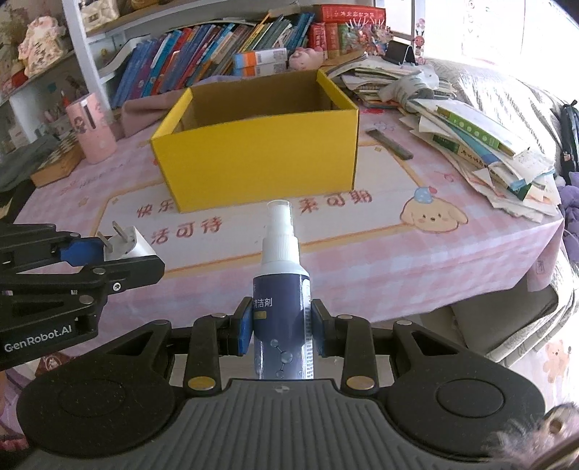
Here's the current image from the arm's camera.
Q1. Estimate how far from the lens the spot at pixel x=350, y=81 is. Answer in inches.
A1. Approximately 20.5 in.

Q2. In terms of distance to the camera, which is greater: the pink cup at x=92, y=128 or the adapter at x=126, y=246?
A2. The pink cup.

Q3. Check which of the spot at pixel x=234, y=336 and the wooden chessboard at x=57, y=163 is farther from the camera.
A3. The wooden chessboard at x=57, y=163.

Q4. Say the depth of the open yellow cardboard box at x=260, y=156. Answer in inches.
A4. Approximately 11.9 in.

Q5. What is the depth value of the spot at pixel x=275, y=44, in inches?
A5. Approximately 24.8 in.

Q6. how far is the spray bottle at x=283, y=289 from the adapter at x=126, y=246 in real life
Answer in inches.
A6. Approximately 3.9 in.

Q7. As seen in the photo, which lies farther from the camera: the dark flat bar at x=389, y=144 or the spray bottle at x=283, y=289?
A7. The dark flat bar.

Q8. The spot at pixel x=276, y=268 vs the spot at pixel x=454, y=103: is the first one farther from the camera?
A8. Nope.

